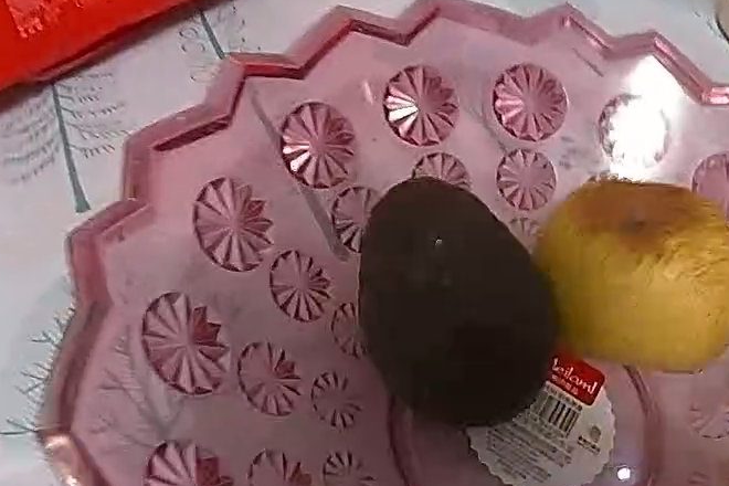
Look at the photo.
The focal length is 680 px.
Question: I'm wondering whether the dark avocado seen at (x=456, y=303) is less wide than 130 mm.
Answer: yes

Question: Work out how far the dark avocado seen at (x=456, y=303) is from the camera's viewpoint.
Answer: approx. 183 mm

